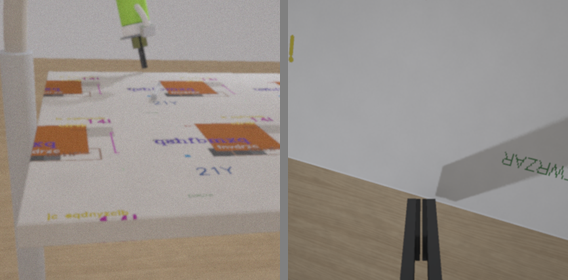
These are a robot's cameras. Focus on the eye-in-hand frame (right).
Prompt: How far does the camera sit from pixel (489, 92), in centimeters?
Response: Looks like 9.2 centimeters.

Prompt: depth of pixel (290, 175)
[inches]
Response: Its depth is about 44.2 inches.

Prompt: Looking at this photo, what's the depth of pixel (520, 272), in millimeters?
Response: 1018 millimeters, roughly.

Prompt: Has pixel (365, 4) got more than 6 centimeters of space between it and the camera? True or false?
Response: true

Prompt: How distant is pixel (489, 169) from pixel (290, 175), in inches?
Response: It comes to 50.1 inches.

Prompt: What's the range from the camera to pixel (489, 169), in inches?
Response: It's 3.9 inches away.

